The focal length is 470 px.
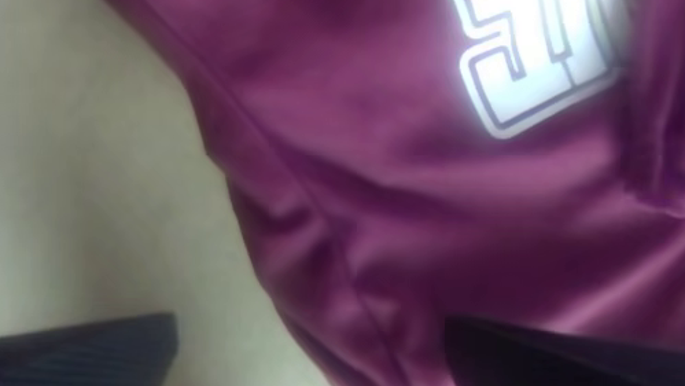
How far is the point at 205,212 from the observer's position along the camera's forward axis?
0.16 meters

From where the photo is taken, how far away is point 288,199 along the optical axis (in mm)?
136

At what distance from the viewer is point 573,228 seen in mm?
150

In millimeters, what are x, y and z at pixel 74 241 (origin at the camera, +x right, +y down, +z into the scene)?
(-102, 18, 159)

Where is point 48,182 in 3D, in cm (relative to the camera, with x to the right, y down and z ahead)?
(-11.4, -0.5, 15.8)

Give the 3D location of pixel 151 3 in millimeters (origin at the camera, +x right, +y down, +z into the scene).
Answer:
(-58, -60, 130)

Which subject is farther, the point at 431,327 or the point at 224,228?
the point at 224,228

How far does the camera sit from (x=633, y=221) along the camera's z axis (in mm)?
149

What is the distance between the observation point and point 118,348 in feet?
0.26

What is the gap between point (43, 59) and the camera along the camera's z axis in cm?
15.4

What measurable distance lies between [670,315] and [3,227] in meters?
0.27

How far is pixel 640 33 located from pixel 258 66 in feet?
0.43

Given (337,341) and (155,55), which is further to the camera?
(155,55)

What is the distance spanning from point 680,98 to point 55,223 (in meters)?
0.24

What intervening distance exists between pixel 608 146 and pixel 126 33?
176mm

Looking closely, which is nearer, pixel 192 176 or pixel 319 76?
pixel 319 76

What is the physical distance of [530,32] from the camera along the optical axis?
0.14 m

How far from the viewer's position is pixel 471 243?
145 mm

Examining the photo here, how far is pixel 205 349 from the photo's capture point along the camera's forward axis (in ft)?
0.53

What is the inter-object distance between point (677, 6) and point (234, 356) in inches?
8.35
